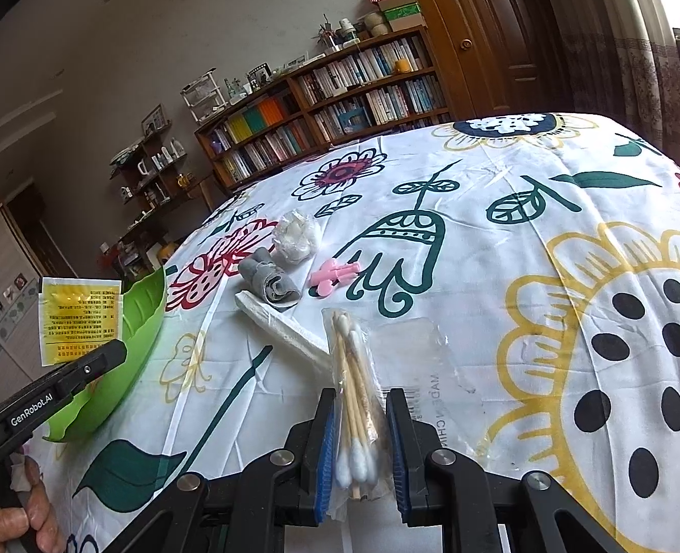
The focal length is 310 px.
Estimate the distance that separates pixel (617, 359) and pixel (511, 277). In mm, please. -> 79 mm
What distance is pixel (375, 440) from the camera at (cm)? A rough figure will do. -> 9 cm
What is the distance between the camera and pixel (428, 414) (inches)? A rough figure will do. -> 4 in
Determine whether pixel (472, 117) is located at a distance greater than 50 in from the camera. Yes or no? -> Yes
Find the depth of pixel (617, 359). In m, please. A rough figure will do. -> 0.10 m
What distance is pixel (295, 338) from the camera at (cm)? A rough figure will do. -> 18 cm
